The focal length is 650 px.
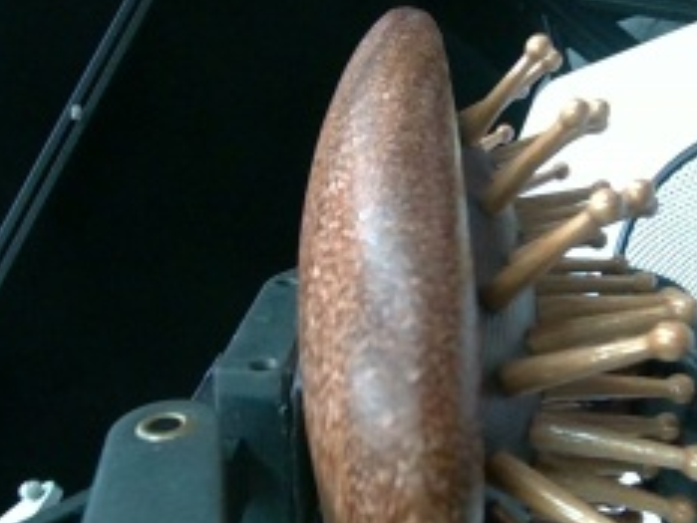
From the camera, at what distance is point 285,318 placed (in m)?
0.092

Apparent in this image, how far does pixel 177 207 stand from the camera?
1186 millimetres

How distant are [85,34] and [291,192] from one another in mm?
437

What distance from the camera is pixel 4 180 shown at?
1063mm

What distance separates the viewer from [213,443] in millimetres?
71

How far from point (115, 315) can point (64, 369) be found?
4.56 inches

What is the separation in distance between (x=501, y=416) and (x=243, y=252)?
1189 mm

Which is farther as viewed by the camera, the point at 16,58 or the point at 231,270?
the point at 231,270

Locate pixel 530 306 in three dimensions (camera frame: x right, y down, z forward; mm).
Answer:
(24, 6, 85)

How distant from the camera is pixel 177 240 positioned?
46.72 inches

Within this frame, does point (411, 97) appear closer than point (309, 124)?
Yes

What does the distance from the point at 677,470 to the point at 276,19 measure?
4.278 ft

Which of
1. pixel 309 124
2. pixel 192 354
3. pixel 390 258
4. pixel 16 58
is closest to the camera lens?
pixel 390 258

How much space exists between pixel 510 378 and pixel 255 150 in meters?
1.215

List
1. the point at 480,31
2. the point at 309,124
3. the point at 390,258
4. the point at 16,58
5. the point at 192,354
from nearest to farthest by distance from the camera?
the point at 390,258 < the point at 16,58 < the point at 192,354 < the point at 309,124 < the point at 480,31

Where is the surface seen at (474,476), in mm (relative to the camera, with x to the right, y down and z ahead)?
(12, 20, 59)

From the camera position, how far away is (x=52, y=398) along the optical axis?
1.098 meters

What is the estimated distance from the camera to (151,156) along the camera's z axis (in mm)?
1161

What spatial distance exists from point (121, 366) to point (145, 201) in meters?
0.286

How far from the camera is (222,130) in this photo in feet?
4.016

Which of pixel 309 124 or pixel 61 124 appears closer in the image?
pixel 61 124

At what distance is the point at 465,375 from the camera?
0.197 feet

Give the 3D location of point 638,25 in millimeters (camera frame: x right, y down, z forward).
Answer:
(701, -571, 1515)
